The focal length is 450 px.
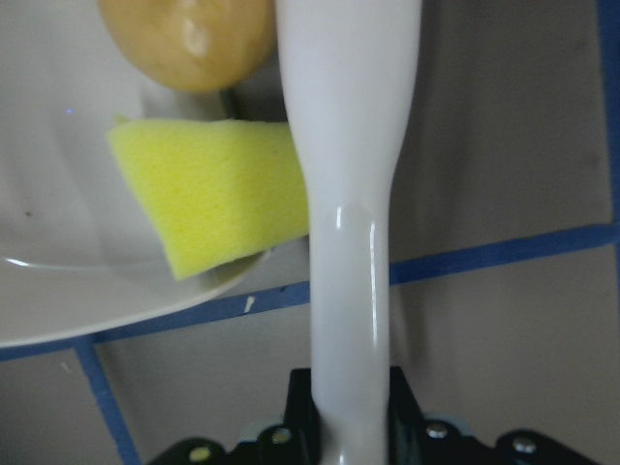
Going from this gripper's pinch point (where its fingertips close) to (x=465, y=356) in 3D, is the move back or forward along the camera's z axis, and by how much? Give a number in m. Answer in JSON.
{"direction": "forward", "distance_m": 0.039}

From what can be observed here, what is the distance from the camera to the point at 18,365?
217 mm

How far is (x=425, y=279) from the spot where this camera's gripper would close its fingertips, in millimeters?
61

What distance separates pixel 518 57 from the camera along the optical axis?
163mm

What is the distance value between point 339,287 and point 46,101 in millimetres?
140

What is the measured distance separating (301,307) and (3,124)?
5.66 inches

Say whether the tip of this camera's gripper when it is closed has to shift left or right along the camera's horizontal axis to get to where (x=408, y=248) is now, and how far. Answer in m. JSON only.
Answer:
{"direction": "right", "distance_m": 0.028}

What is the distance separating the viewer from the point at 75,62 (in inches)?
6.78

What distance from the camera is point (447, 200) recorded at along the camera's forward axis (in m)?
0.180

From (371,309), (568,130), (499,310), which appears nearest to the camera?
(371,309)

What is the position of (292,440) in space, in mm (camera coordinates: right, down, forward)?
(-5, 51, 111)

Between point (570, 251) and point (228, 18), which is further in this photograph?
point (570, 251)

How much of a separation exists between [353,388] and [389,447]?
0.026 metres

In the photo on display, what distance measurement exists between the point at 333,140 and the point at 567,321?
13.8cm

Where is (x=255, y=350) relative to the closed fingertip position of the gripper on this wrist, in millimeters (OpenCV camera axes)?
(-38, -5, 45)

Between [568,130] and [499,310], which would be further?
[499,310]

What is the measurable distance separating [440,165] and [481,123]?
0.070 ft

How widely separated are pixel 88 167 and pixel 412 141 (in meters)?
0.131

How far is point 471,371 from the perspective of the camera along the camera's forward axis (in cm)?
20.1

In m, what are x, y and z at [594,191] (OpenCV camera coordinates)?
(0.110, -0.017, 0.175)

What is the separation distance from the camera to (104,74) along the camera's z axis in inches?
6.80

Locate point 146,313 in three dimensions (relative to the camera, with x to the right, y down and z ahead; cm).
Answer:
(-6.3, 3.1, 17.3)

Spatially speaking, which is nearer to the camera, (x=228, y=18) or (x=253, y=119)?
(x=228, y=18)

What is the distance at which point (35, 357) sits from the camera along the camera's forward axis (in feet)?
0.707

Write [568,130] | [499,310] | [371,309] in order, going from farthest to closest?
[499,310] → [568,130] → [371,309]

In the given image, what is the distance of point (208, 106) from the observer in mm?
174

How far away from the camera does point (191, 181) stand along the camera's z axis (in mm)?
140
